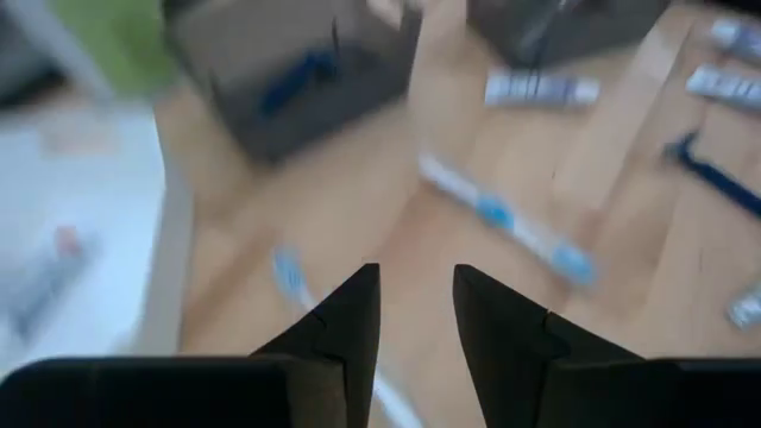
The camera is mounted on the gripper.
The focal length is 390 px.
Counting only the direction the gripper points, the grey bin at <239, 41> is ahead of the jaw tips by 30.8 cm.
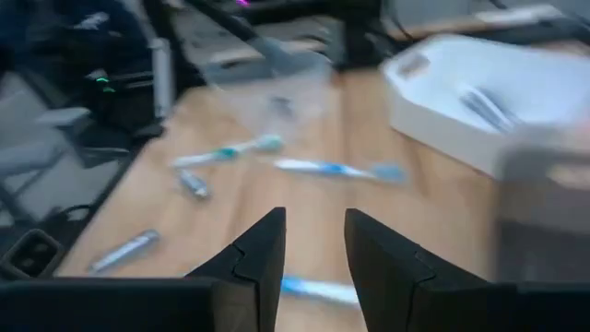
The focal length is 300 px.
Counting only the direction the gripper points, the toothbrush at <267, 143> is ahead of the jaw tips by 31.3 cm.
